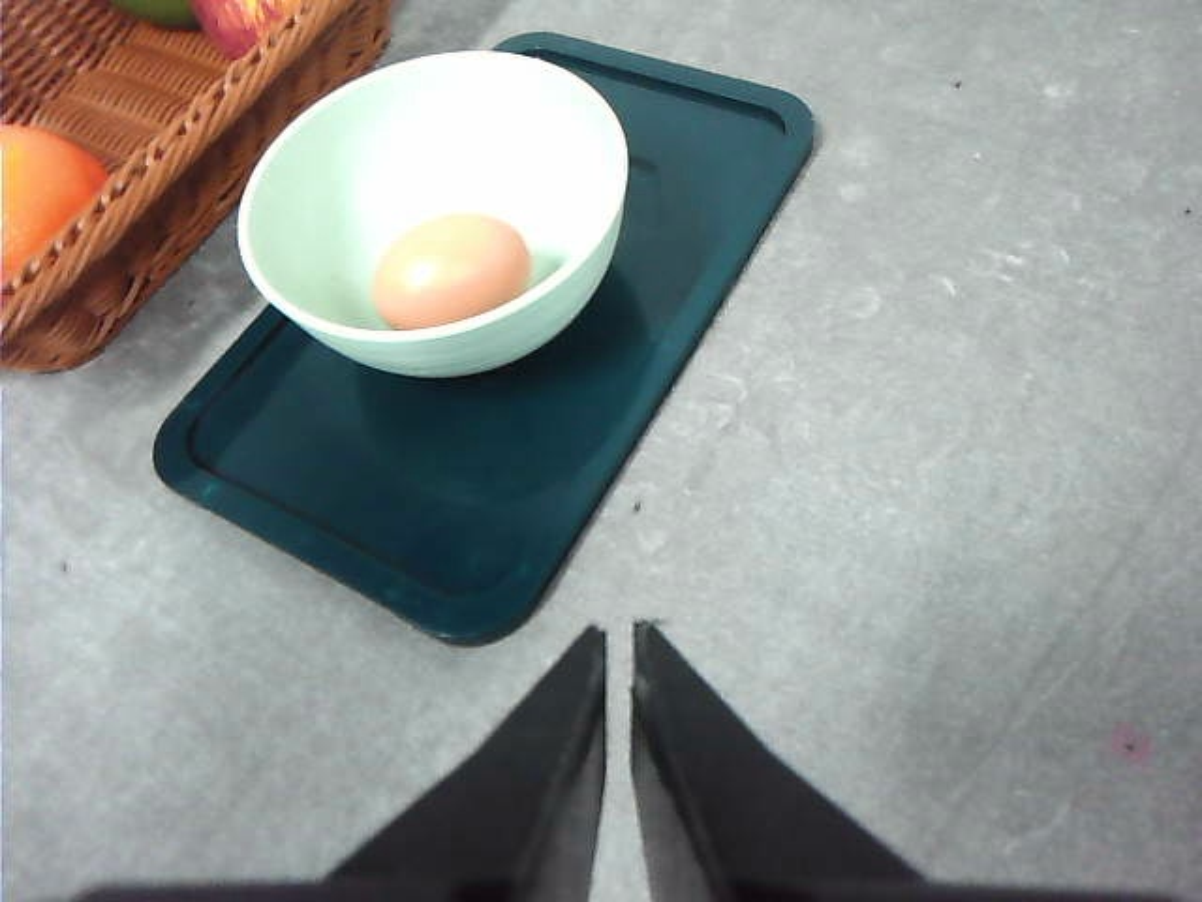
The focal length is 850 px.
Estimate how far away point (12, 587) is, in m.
0.302
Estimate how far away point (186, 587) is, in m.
0.294
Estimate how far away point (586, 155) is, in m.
0.309
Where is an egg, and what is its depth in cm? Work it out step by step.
Location: (453, 269)
Endpoints: (370, 295), (525, 243)
Apparent size = √((525 − 370)² + (295 − 243)²) = 163 px
True size ≈ 6.0 cm
Distance from the camera = focal length × true size ÷ apparent size = 850 × 6.0 ÷ 163 = 31.3 cm
